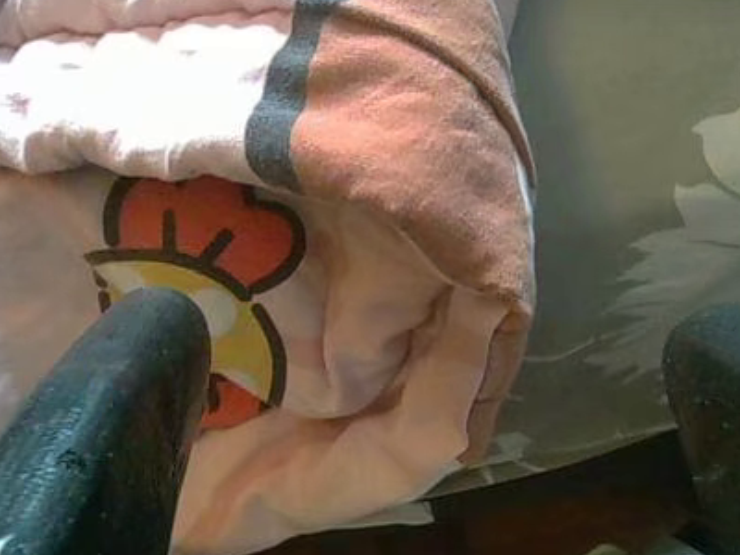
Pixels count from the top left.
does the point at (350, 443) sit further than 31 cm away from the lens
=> no
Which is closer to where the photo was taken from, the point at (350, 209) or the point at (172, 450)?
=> point at (172, 450)
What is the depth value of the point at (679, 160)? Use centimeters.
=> 21
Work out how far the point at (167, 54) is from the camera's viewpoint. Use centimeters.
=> 18
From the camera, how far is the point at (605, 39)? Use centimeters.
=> 21
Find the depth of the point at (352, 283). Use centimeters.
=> 20
